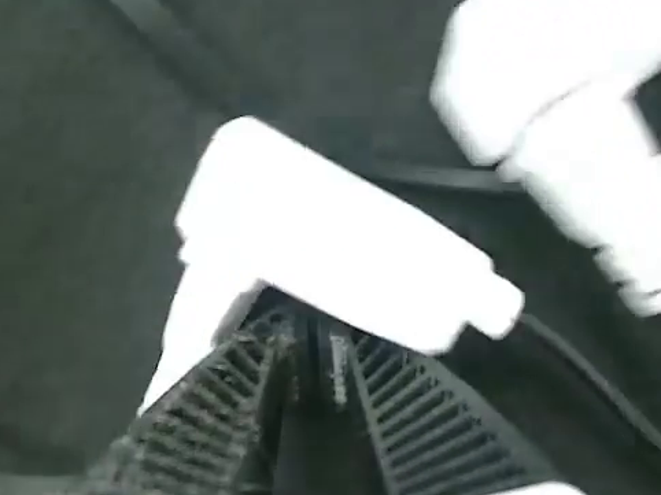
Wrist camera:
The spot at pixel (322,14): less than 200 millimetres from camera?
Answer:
Yes
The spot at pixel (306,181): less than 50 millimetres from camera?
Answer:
No
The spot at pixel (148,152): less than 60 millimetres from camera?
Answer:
No
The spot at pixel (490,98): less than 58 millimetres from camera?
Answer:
No
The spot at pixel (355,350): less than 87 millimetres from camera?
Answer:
No
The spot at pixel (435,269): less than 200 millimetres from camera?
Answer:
Yes
